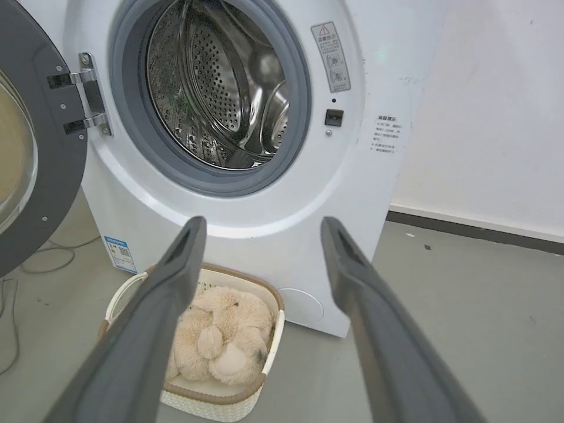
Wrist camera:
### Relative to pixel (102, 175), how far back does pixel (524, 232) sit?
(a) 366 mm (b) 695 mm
a

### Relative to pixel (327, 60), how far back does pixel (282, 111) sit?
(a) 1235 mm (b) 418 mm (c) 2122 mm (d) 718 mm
b

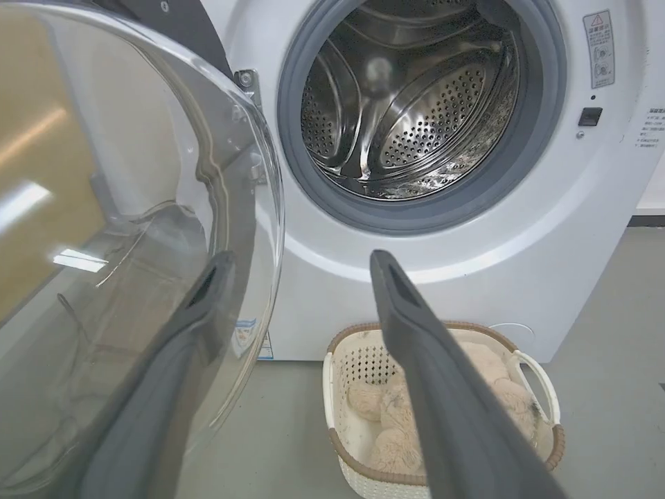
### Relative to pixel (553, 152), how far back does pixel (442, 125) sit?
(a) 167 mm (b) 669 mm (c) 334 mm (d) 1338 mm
c

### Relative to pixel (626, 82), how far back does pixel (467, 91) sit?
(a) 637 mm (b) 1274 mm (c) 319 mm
c

